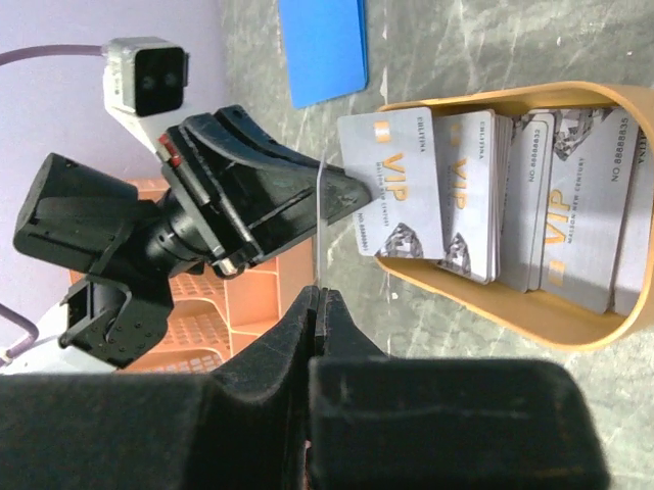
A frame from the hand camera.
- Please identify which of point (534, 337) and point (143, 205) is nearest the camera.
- Point (534, 337) is closer to the camera.
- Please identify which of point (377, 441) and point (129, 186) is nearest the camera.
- Point (377, 441) is closer to the camera.
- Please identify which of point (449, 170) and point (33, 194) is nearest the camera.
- Point (449, 170) is closer to the camera.
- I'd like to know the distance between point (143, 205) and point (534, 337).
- I get 27.1 cm.
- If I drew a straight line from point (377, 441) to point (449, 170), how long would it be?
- That's roughly 22.8 cm.
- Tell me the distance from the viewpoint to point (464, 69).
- Estimated at 25.5 cm.
